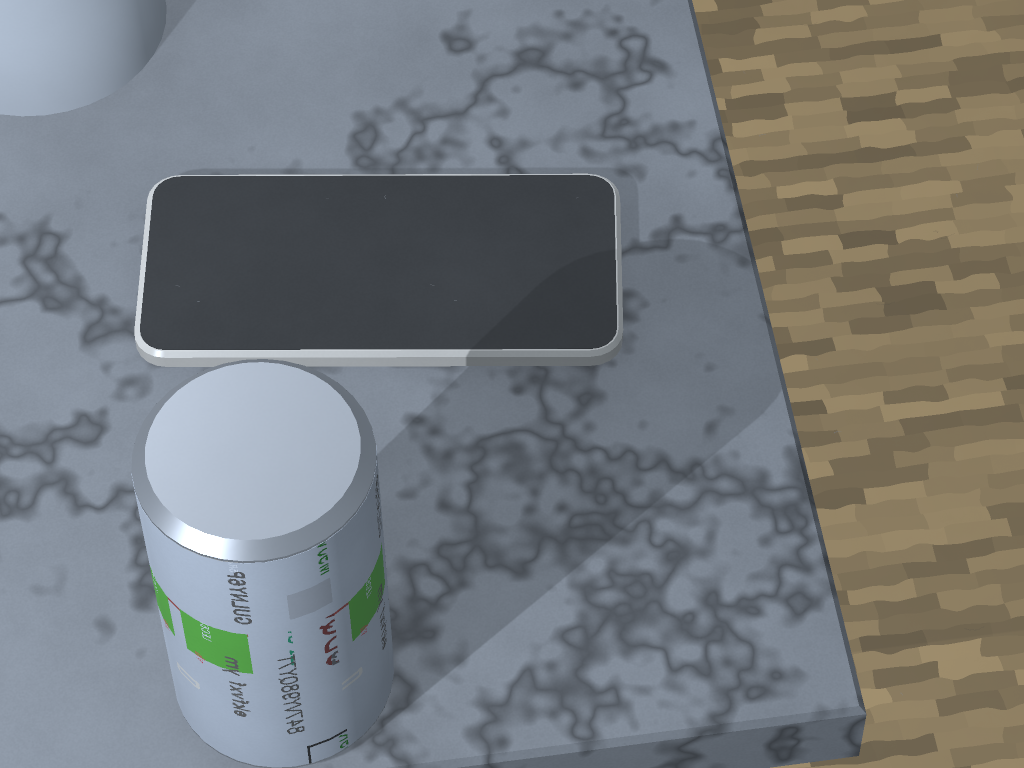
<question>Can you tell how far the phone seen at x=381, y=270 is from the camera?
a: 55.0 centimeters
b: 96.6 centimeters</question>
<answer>b</answer>
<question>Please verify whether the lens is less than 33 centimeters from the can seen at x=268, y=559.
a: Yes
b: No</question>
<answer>b</answer>
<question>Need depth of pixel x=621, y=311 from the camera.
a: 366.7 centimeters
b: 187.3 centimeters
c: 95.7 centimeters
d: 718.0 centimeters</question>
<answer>c</answer>
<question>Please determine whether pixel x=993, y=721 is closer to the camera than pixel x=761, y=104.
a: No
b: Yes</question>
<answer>b</answer>
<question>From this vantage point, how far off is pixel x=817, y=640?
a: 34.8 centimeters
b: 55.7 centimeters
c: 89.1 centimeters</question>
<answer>c</answer>
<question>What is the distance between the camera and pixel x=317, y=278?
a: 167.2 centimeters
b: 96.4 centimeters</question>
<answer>b</answer>
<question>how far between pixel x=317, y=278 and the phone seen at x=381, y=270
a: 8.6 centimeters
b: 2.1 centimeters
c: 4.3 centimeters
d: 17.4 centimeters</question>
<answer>b</answer>
